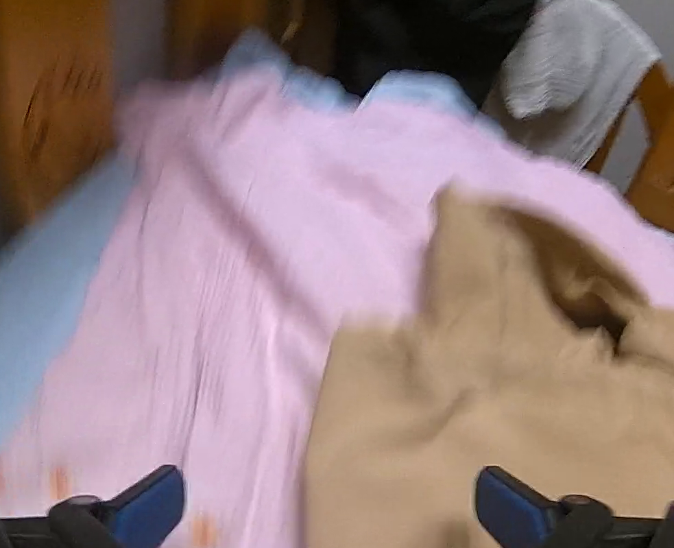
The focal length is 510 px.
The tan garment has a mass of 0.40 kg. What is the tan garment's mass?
The tan garment's mass is 0.40 kg.
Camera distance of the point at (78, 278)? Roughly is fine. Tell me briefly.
Approximately 257 millimetres.
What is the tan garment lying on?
Pink fabric, with light blue fabric beneath
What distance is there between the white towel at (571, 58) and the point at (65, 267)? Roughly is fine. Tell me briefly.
Roughly 897 millimetres.
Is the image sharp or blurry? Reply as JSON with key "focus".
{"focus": "blurry"}
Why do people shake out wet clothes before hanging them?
Shaking them out helps reduce wrinkles as they dry.
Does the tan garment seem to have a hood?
Yes, it seems to.
